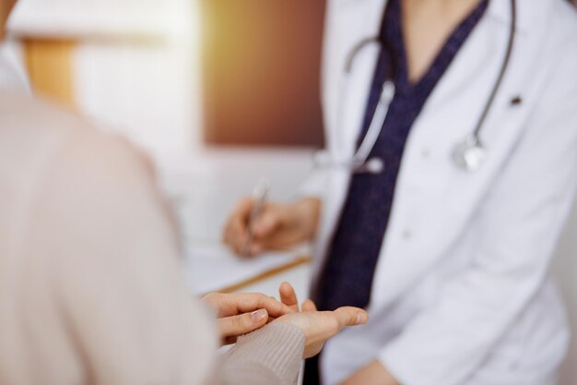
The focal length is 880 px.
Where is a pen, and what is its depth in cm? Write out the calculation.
Location: (255, 212)
Endpoints: (244, 255), (264, 179)
Size in the image = √((264 - 244)² + (255 - 179)²) = 79 px
Real size ≈ 13.2 cm
Depth = focal length × real size / size in the image = 880 × 13.2 / 79 = 147.0 cm
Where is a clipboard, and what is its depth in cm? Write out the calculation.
Location: (233, 268)
Endpoints: (183, 271), (310, 260)
Size in the image = √((310 - 183)² + (271 - 260)²) = 127 px
Real size ≈ 19.9 cm
Depth = focal length × real size / size in the image = 880 × 19.9 / 127 = 137.9 cm
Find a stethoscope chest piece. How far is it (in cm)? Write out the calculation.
Location: (469, 154)
Endpoints: (467, 171), (472, 136)
Size in the image = √((472 - 467)² + (171 - 136)²) = 35 px
Real size ≈ 5.3 cm
Depth = focal length × real size / size in the image = 880 × 5.3 / 35 = 133.3 cm
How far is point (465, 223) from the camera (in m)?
1.349
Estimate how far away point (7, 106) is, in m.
0.803
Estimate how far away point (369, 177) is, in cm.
144.0
